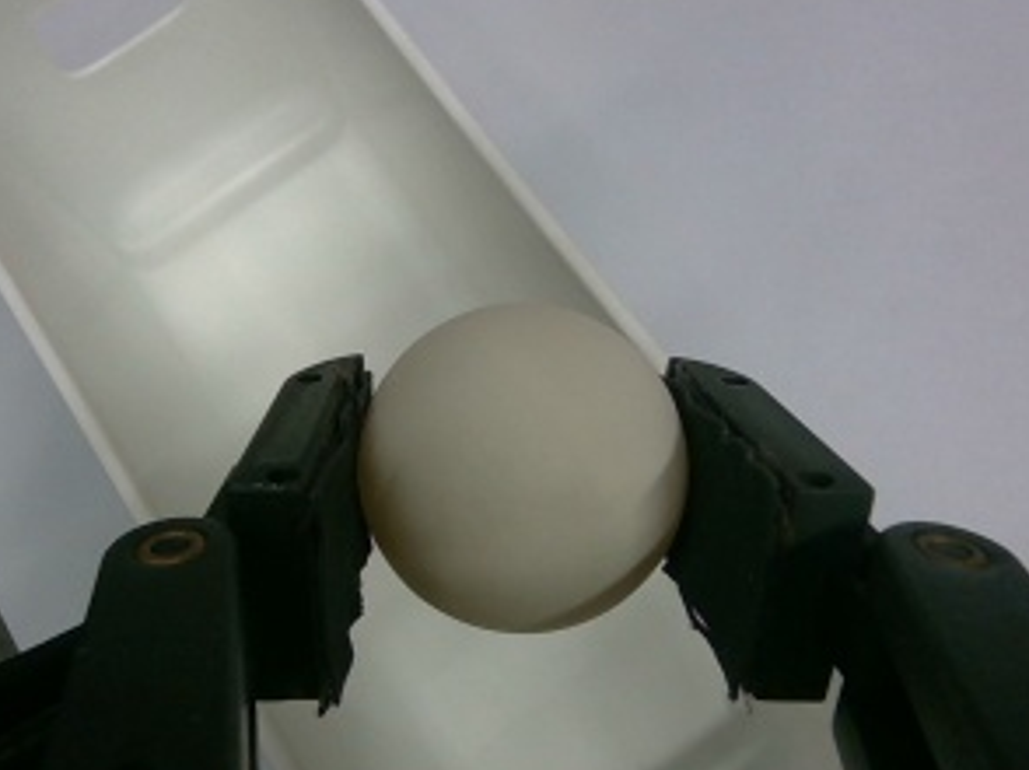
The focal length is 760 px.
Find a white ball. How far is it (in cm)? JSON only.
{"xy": [554, 540], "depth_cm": 7.9}
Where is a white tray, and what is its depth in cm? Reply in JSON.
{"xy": [239, 204], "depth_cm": 25.3}
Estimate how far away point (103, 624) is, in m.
0.06
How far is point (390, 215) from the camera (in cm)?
24.6
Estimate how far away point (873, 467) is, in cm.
21.5
